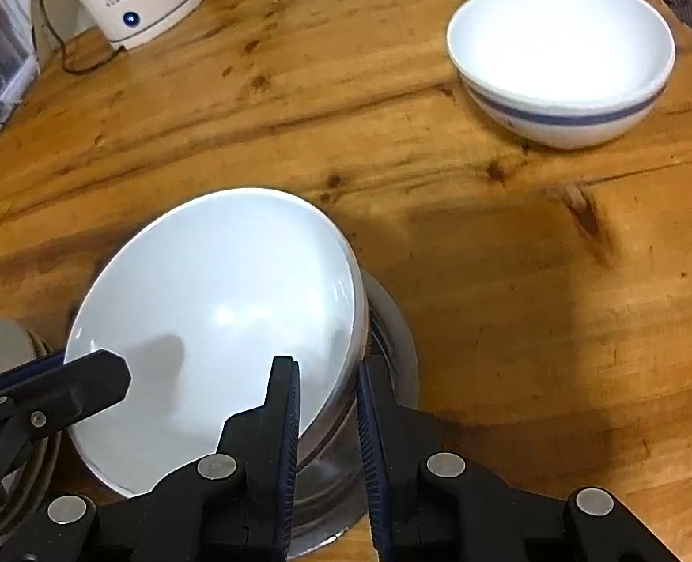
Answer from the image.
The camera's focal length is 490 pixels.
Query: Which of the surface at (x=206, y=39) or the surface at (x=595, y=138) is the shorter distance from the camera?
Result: surface at (x=595, y=138)
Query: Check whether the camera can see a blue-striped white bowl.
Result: yes
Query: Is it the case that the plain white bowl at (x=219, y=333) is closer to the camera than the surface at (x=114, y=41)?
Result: yes
